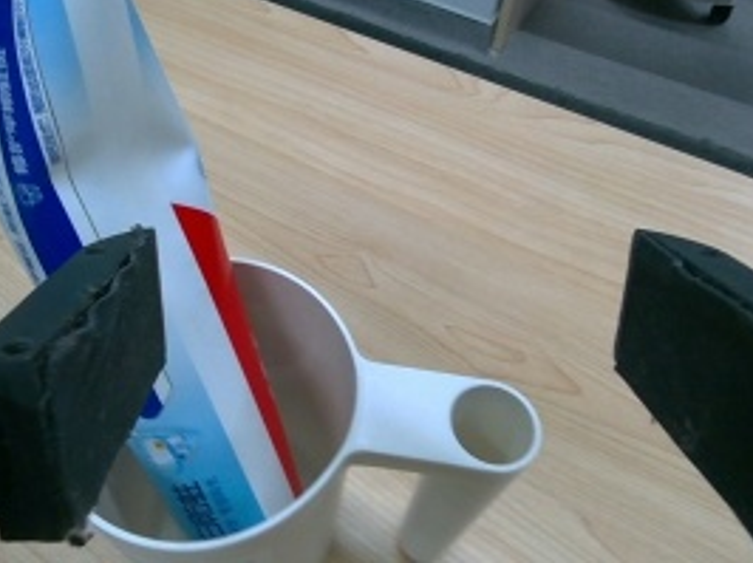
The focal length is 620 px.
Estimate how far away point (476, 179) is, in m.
0.339
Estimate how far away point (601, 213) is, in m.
0.326
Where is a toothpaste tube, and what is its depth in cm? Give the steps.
Pixel: (75, 128)
Edge pixels: (8, 234), (195, 153)
Size in the image = √((195 − 8)² + (234 − 153)²) = 204 px
True size ≈ 4.3 cm
Distance from the camera = focal length × true size / size in the image = 620 × 4.3 / 204 = 13.1 cm
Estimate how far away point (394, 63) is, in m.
0.411
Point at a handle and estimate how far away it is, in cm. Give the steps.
Pixel: (451, 428)
Edge pixels: (352, 453), (511, 479)
Size in the image = √((511 − 352)² + (479 − 453)²) = 161 px
True size ≈ 3.6 cm
Distance from the camera = focal length × true size / size in the image = 620 × 3.6 / 161 = 13.9 cm
